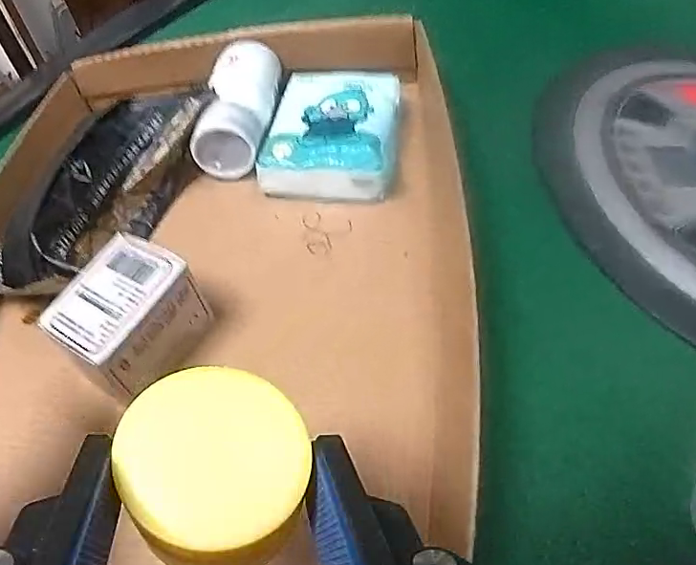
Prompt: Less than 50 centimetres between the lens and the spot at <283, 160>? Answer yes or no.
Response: Yes.

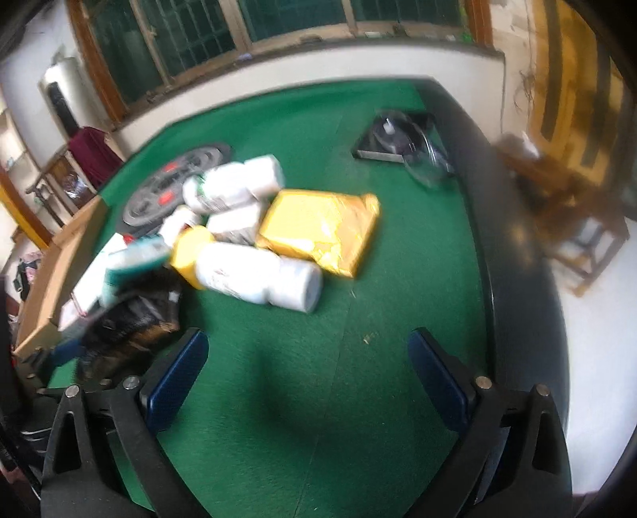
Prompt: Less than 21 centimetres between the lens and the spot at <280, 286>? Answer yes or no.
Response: Yes.

